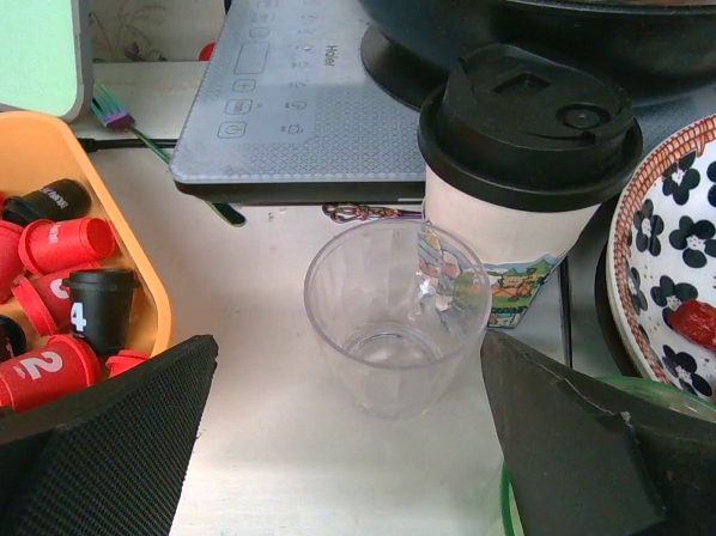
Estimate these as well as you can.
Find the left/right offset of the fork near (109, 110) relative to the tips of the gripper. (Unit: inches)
Left by 7.4 in

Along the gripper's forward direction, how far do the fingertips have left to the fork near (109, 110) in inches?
10.6 in

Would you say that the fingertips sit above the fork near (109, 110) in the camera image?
No

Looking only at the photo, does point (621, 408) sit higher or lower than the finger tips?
Lower

